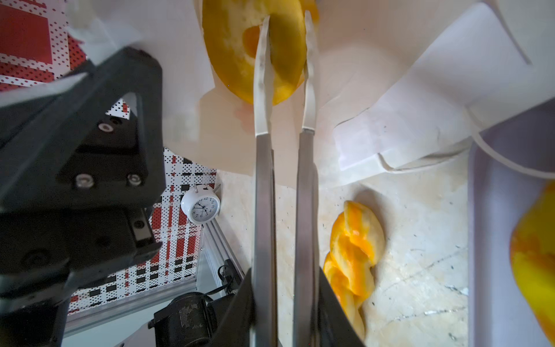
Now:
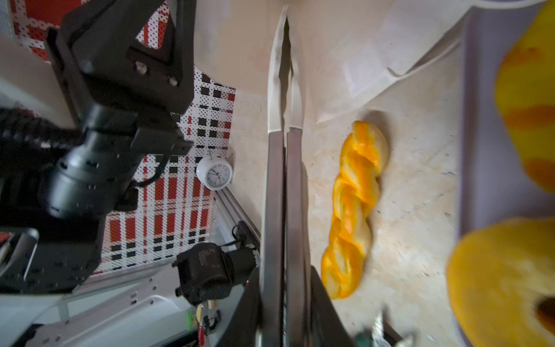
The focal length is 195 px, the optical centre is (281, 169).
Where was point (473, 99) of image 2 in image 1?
[484, 216]
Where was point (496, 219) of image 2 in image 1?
out of view
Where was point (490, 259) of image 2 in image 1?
out of view
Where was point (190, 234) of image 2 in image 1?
[176, 262]
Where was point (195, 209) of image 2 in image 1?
[181, 237]
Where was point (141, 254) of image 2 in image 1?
[123, 287]
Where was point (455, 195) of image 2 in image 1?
[462, 317]
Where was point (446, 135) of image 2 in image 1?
[451, 244]
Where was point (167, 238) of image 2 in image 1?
[151, 269]
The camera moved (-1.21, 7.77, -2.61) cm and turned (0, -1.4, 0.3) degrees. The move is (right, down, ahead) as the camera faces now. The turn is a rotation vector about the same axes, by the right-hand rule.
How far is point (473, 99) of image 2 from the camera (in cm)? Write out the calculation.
In image 1: (484, 216)
Lens distortion: small
Without the rotation = (484, 216) rotated by (0, 1.4, -0.3) degrees = (494, 216)
Parallax in y = 216 - 99 = 117 px
Pixels from centre = 216 - 169 = 47 px
Depth = (focal length * move down - pixels from centre * move ahead) / parallax = (195 * 7.77 - 47 * (-2.61)) / 117 = (1515.15 - (-122.67)) / 117 = 1637.82 / 117 = 14.0 cm
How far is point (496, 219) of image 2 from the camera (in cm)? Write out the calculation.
In image 1: out of view, so can't triangulate
Depth: about 14.0 cm
